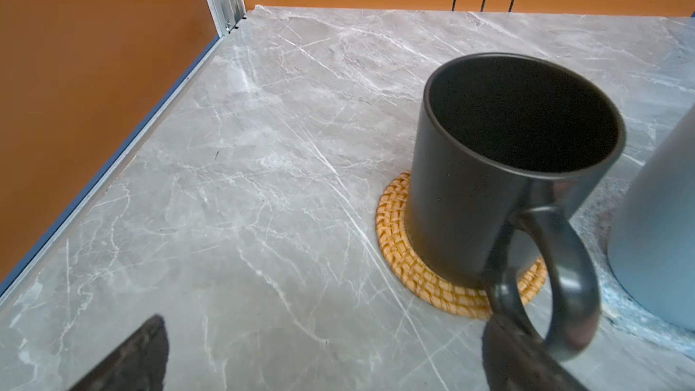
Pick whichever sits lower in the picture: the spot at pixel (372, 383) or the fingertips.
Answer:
the spot at pixel (372, 383)
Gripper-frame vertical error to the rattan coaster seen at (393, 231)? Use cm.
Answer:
5.6 down
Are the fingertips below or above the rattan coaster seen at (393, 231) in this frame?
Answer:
below
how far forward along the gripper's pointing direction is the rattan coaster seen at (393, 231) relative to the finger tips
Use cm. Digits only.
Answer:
11.0
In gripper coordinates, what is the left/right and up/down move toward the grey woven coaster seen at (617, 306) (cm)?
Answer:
16.1 right; 6.4 down
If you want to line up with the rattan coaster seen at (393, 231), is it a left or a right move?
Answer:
right
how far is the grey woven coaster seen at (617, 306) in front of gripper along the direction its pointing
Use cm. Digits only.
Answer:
6.0
